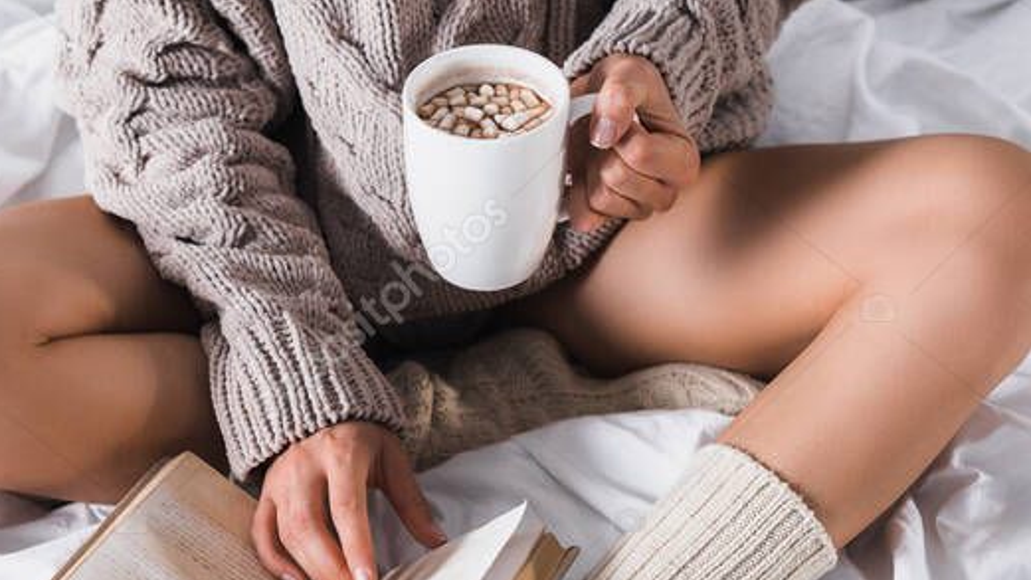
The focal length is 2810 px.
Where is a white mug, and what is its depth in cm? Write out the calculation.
Location: (487, 177)
Opposite edges: (481, 288), (493, 46)
Apparent size = sqrt((493 - 481)^2 + (288 - 46)^2) = 242 px
Real size: about 12.0 cm
Depth = focal length * real size / apparent size = 2810 * 12.0 / 242 = 139.3 cm
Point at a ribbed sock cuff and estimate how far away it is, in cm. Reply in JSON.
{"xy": [697, 575], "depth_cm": 144.8}
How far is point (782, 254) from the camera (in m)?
1.558
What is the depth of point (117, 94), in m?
1.610
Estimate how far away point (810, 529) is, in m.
1.443
